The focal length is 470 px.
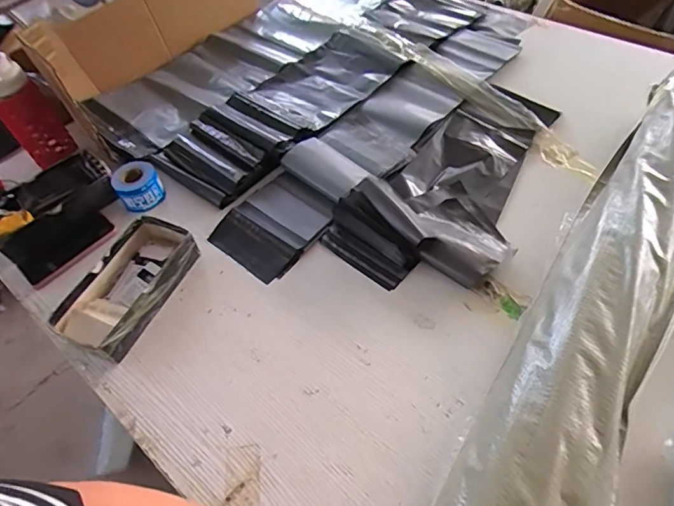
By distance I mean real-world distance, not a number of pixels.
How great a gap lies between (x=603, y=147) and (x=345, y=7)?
747mm

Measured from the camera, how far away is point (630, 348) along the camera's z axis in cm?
53.1

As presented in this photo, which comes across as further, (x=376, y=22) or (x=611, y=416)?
(x=376, y=22)

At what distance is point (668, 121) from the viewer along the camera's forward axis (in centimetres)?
72.9

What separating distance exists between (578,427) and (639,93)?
0.73m

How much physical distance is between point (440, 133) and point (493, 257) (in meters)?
0.28

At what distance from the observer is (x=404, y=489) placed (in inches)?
21.52

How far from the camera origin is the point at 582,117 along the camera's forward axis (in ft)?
2.93

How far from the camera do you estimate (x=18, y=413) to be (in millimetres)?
1634

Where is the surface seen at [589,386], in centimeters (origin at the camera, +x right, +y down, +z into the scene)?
(26.6, 14.1, 49.7)

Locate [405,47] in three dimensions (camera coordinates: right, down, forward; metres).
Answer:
(0.151, -0.453, 1.037)

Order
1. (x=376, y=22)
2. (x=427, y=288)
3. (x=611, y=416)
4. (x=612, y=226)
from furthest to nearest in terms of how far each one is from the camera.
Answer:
(x=376, y=22)
(x=427, y=288)
(x=612, y=226)
(x=611, y=416)

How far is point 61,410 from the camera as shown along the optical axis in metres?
1.65

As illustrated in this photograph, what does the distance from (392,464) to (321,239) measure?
360 millimetres

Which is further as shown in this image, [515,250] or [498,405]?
[515,250]

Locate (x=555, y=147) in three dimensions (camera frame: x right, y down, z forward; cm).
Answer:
(40.0, -19.3, 86.1)

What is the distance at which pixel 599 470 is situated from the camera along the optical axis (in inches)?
18.30

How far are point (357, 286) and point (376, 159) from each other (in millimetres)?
285

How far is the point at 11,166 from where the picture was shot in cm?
94.5

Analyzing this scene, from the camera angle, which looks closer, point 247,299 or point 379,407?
point 379,407

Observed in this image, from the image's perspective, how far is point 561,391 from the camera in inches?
19.52

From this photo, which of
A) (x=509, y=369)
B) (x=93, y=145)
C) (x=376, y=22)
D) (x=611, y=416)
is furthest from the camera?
(x=376, y=22)

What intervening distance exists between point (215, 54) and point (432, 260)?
0.78 m
